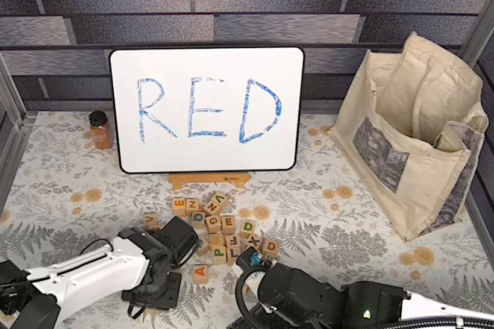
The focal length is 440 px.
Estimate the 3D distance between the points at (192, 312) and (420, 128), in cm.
68.8
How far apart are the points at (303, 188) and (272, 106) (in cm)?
23.6
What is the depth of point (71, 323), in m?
0.87
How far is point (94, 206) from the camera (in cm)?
104.4
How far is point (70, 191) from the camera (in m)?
1.07
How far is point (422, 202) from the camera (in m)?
0.93
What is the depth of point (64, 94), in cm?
123.5
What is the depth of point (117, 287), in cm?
59.2
